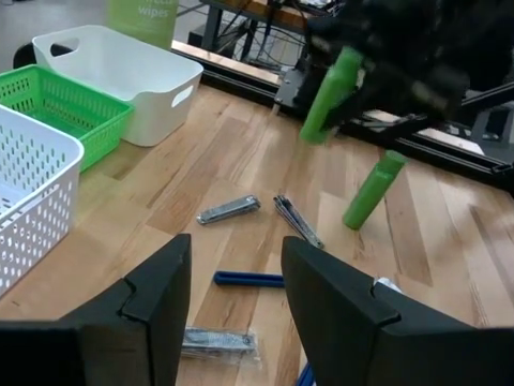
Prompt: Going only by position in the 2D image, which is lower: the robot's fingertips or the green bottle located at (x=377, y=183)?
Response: the robot's fingertips

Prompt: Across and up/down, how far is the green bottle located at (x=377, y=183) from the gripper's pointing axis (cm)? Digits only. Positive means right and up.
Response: 17.4, -6.0

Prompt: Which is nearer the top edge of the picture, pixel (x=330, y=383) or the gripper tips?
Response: the gripper tips

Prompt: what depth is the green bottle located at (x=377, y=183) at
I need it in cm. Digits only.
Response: 37.5

